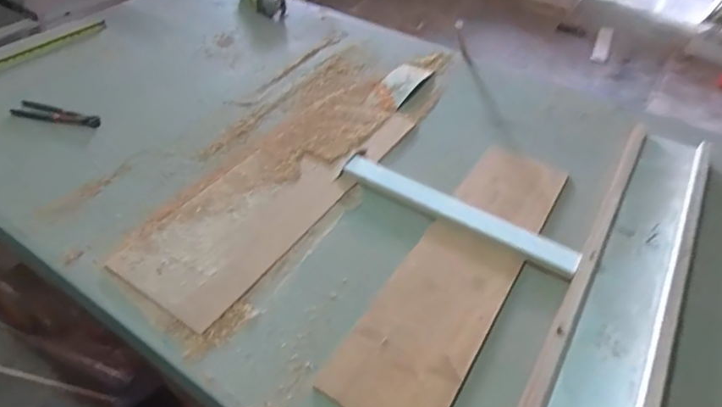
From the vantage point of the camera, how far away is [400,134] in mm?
1223

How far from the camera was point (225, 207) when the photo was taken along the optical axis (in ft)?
3.085

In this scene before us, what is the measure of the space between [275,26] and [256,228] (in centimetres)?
108.5

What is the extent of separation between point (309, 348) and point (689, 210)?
83.2 cm

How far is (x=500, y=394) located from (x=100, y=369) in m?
1.299

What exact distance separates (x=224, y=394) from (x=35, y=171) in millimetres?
951

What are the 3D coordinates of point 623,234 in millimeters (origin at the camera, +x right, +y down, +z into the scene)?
(485, 58, 1017)

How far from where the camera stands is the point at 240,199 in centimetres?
96.3

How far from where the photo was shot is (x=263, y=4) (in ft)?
5.610

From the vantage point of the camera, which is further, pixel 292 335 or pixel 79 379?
pixel 79 379

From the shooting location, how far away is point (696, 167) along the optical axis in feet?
3.927

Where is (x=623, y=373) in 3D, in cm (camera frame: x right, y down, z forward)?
(37.4, 24.7, 78.4)

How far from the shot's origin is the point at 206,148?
43.13 inches

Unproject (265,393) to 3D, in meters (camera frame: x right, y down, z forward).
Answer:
(-0.139, 0.270, 0.698)

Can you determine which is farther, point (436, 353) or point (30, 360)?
point (30, 360)

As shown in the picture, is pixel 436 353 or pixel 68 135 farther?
pixel 68 135

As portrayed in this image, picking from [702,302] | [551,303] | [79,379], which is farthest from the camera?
[79,379]

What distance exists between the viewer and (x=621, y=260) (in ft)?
3.183

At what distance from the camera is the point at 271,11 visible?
1730mm

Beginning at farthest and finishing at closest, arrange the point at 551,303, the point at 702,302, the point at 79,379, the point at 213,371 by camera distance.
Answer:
the point at 79,379 → the point at 702,302 → the point at 551,303 → the point at 213,371

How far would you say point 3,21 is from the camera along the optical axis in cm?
224.9

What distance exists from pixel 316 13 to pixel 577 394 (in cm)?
146.9

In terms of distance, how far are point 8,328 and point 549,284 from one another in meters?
1.738
